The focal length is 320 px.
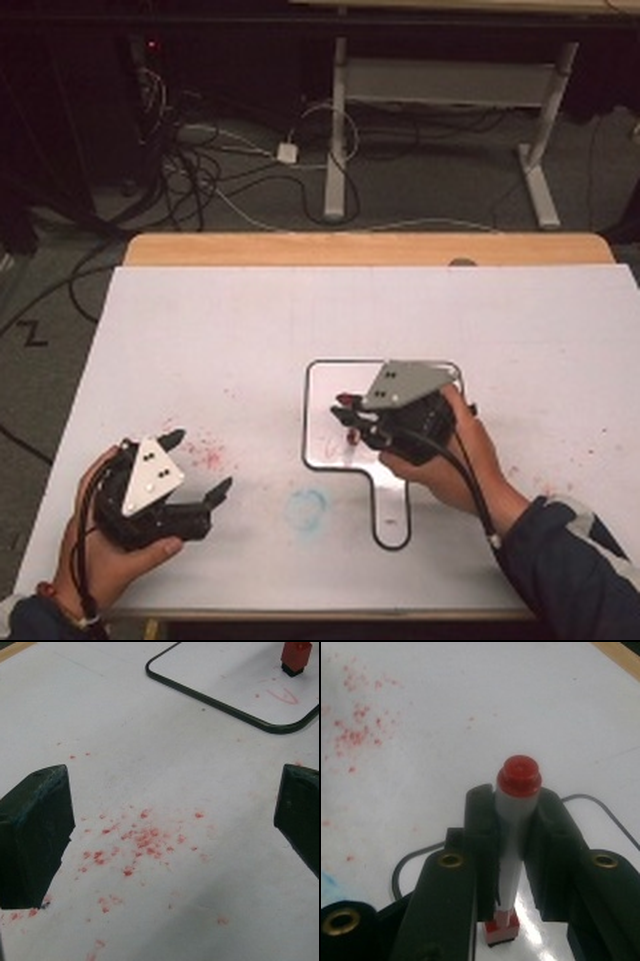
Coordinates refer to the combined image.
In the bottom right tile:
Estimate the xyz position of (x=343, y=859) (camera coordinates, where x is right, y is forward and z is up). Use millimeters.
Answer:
(-78, 179, -33)

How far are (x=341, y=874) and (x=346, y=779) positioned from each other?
0.228 feet

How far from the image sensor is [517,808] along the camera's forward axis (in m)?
0.09

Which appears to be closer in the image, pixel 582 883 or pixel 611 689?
pixel 582 883

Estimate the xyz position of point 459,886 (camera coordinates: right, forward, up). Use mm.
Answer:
(-4, 66, -18)

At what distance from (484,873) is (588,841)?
149 millimetres

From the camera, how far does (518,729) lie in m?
0.28

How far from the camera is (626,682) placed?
0.36 meters

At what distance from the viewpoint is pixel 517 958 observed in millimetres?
158

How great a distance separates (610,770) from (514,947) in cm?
17.2

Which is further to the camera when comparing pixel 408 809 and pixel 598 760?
pixel 598 760

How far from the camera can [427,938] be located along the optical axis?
0.05 meters

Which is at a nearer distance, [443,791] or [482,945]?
[482,945]

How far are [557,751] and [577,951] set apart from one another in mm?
214

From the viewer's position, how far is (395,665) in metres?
0.30

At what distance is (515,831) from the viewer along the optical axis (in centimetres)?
9.3

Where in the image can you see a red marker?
(510, 847)

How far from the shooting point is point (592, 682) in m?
0.35
